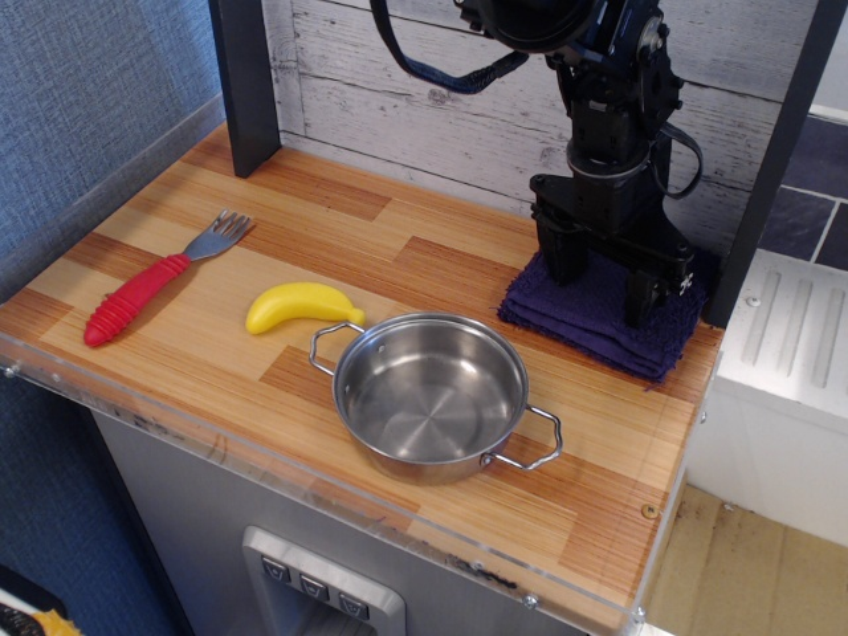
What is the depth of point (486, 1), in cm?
28.1
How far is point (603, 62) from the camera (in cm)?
32.0
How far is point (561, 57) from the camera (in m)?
0.341
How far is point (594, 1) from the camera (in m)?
0.281
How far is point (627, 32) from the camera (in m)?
0.325
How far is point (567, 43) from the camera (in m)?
0.287
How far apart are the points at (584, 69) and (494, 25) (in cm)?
7.3
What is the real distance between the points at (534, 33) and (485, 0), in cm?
2.2
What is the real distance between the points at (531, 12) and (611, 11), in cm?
7.3
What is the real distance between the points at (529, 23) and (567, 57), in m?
0.052
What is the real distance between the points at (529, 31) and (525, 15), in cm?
1.1
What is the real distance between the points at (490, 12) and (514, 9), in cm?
3.0
